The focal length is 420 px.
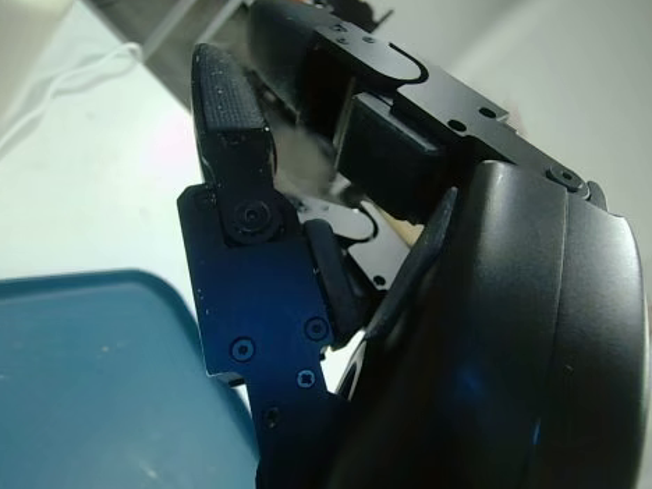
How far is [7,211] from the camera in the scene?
29.0 centimetres

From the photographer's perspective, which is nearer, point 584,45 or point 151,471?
point 151,471

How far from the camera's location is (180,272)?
0.39m

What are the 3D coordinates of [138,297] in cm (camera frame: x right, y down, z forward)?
(-14.0, 4.0, 31.9)

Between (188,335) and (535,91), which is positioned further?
(535,91)

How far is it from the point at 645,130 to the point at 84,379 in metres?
3.86

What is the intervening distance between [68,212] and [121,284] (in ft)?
0.24

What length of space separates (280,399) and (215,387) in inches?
10.25

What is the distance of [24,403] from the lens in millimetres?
219

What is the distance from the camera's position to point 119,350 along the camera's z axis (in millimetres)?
278

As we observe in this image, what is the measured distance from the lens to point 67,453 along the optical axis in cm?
21.8

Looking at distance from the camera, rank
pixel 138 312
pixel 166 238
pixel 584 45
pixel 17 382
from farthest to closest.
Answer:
1. pixel 584 45
2. pixel 166 238
3. pixel 138 312
4. pixel 17 382

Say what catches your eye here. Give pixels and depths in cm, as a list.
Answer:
- tray (71, 420): 23.0 cm

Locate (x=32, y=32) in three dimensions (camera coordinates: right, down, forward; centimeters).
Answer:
(-11.5, -8.3, 17.1)

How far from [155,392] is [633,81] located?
150.38 inches

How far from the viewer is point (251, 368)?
0.07 meters

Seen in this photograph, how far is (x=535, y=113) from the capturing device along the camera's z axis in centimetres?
324.6

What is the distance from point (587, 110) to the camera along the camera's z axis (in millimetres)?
3113
